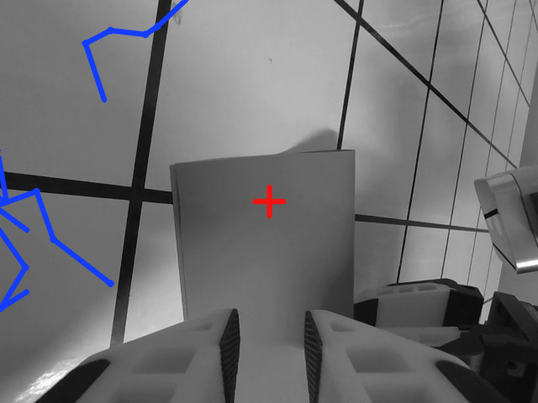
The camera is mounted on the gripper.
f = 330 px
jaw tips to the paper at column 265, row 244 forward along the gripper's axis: 4.7 cm
